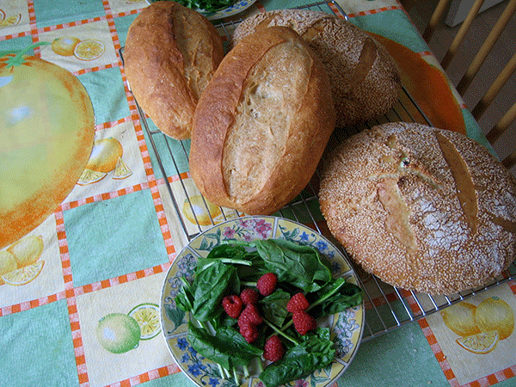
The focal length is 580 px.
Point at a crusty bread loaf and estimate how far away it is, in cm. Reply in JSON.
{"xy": [261, 123], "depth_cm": 64.6}
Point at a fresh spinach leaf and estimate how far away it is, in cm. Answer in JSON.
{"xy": [294, 263], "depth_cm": 60.1}
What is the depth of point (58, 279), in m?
0.673
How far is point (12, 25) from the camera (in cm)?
87.8
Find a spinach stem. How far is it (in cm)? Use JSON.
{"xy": [327, 296], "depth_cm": 59.7}
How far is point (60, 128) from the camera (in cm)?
77.1
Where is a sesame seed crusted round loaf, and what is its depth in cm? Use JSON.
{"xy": [340, 61], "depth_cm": 72.0}
